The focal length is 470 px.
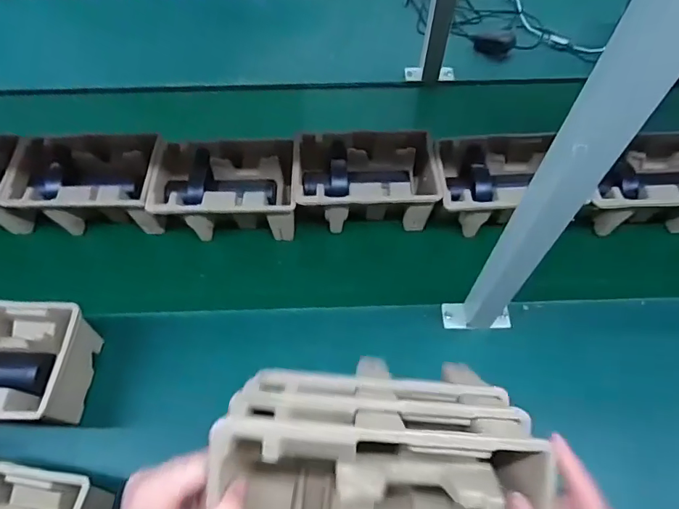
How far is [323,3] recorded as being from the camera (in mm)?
1106

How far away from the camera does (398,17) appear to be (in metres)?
1.086

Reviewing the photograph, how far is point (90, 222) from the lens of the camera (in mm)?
805

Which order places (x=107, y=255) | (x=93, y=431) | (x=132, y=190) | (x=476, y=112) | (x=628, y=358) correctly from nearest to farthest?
(x=93, y=431), (x=132, y=190), (x=107, y=255), (x=476, y=112), (x=628, y=358)

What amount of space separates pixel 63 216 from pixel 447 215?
2.053ft

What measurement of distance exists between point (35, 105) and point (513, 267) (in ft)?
3.757

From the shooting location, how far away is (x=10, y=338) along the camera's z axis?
0.602 metres

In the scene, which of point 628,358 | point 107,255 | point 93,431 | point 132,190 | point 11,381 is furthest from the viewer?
point 628,358

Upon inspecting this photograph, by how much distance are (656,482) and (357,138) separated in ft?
3.190

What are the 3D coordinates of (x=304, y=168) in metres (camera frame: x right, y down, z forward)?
(-0.057, -0.139, 0.750)

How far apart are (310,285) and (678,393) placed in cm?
82.6

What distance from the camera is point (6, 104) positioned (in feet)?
3.490

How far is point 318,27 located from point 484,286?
804 mm

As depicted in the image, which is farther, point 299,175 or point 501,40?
point 501,40

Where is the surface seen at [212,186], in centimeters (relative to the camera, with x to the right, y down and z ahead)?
(-20.4, -10.9, 74.4)

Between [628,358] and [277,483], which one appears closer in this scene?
[277,483]

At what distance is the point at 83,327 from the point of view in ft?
2.019

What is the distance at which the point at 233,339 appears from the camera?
69.7 centimetres

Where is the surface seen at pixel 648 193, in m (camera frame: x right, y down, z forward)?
(0.464, -0.091, 0.700)

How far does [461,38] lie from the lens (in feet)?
3.392

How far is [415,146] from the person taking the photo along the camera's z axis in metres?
0.765

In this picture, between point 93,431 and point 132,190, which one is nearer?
point 93,431

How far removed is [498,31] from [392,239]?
56.7 centimetres
